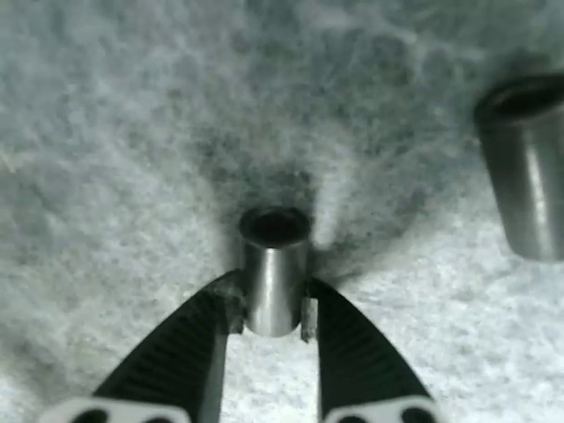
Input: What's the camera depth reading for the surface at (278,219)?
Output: Around 9.9 centimeters
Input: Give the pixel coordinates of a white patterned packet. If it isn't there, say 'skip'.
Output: skip
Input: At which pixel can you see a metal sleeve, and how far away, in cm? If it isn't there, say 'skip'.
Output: (275,265), 9.6 centimeters
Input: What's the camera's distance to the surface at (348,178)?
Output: Around 9.1 centimeters
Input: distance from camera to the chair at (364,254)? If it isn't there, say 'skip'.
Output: skip
